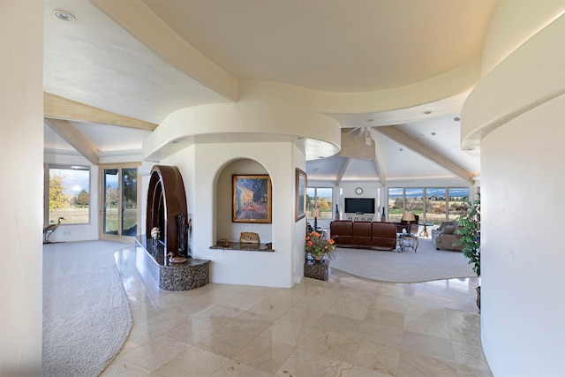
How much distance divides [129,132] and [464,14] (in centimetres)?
783

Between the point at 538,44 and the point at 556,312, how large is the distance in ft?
4.96

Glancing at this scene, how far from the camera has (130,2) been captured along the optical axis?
208cm

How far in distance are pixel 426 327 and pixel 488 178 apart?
1.95m

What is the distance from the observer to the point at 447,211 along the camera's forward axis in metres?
12.6

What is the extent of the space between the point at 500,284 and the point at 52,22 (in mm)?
3958

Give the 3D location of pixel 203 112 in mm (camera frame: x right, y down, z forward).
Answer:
(-1145, -1100, 3918)

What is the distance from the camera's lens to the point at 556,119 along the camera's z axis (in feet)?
4.79

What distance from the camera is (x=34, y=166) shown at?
3.76 feet

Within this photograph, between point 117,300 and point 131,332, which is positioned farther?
point 117,300

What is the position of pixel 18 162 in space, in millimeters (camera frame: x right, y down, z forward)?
(-1021, -99, 1048)

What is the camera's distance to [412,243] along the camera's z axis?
949 cm

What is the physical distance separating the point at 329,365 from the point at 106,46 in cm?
342

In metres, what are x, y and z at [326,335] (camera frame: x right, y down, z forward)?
(0.49, 1.65, 3.02)

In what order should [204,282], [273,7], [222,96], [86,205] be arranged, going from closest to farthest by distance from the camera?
[273,7], [222,96], [204,282], [86,205]

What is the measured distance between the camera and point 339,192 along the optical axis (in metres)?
14.1

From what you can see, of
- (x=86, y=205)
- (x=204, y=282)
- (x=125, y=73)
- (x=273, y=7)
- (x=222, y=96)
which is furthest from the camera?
(x=86, y=205)

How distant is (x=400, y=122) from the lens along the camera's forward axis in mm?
4391

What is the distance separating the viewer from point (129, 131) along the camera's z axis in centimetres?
746

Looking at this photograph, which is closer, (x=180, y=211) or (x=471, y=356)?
(x=471, y=356)

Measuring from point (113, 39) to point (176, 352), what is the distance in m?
2.87

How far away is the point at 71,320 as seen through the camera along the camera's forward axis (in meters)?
3.32

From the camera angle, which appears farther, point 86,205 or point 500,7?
point 86,205
